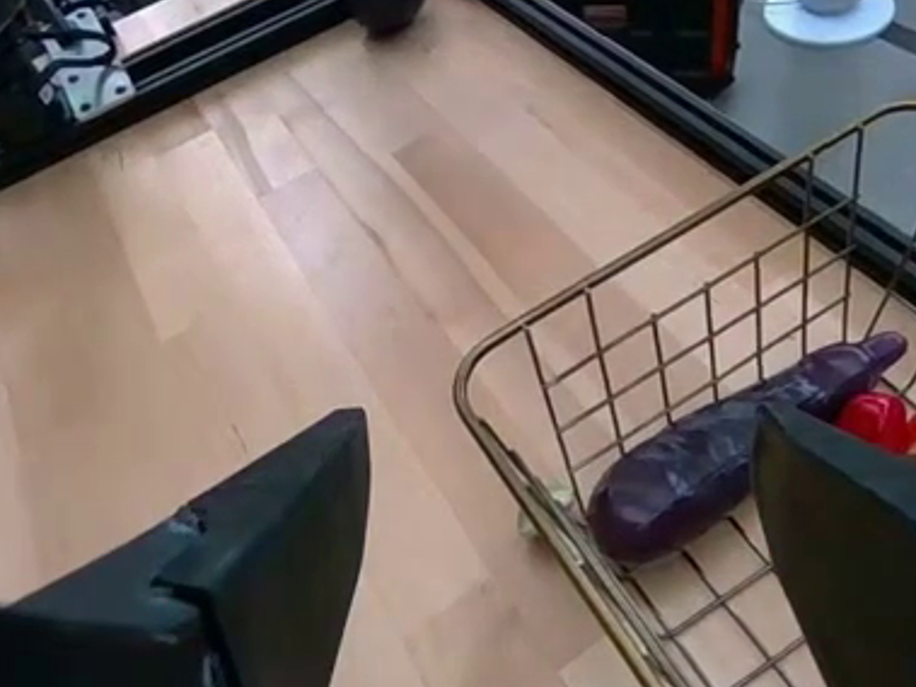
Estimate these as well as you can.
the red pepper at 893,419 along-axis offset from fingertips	203 mm
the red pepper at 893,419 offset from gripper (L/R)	right by 165 mm
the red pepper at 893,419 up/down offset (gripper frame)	down by 103 mm
